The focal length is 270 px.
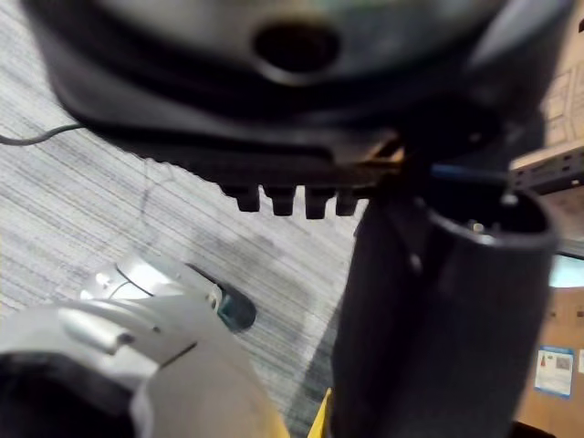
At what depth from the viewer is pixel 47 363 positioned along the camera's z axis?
6.7 centimetres

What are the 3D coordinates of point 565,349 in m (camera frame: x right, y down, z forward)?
(0.357, 0.154, 0.368)

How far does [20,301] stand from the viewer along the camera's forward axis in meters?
0.447

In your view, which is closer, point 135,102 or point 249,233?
point 135,102

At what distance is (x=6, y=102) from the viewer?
18.29 inches

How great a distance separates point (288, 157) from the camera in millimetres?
57

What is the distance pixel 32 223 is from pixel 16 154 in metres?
0.124

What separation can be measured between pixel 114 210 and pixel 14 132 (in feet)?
0.685

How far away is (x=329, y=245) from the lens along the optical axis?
2.253ft

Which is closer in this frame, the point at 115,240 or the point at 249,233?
the point at 115,240

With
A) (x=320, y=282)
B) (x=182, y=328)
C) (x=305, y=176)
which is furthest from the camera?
(x=320, y=282)

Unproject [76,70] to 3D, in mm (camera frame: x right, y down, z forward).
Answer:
(-40, -29, 47)

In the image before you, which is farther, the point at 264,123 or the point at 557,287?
the point at 557,287

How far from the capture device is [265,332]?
23.37 inches

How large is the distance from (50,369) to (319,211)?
0.294ft

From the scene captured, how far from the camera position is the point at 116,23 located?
41 millimetres

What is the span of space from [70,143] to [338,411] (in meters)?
0.647

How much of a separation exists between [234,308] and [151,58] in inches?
21.38

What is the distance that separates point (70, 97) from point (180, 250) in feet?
1.758

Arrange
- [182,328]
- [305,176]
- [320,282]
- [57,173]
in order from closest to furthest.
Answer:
[305,176] < [182,328] < [57,173] < [320,282]

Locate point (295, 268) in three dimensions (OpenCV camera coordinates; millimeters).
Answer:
(-20, 77, 640)

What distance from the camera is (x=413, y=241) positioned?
4.8 centimetres

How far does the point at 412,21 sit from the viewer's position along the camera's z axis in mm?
35
